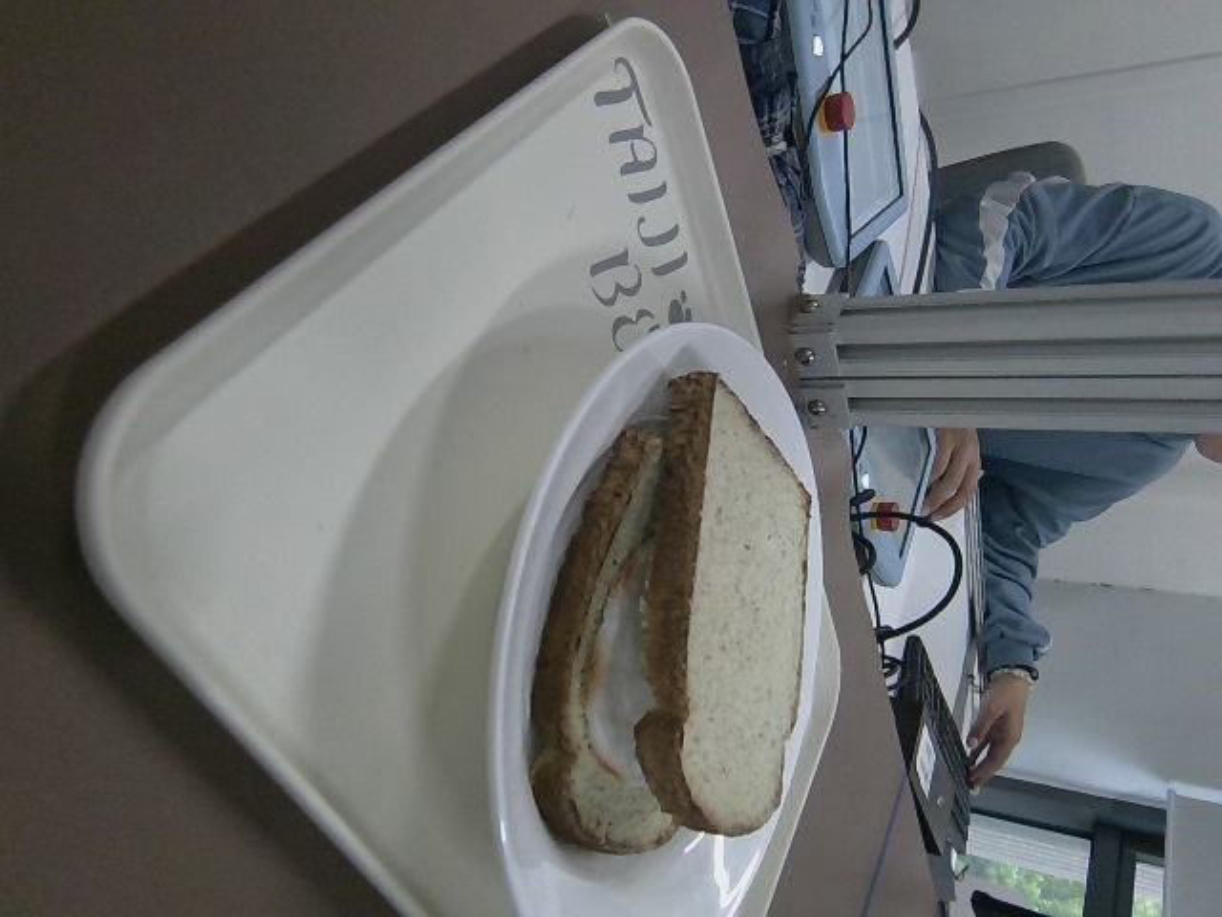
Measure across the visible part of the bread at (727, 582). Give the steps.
Actual size ~ 13.5 cm
Edges: (708, 830), (741, 404)
Apparent size = sqrt((741 - 708)**2 + (830 - 404)**2) = 427 px
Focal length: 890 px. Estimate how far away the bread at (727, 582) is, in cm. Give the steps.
Depth = focal length * actual size / apparent size = 890 * 13.5 / 427 = 28.1 cm
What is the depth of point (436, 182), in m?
0.234
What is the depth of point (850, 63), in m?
0.733
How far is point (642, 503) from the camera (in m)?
0.277
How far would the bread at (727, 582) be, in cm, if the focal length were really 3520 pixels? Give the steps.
Depth = focal length * actual size / apparent size = 3520 * 13.5 / 427 = 111.3 cm
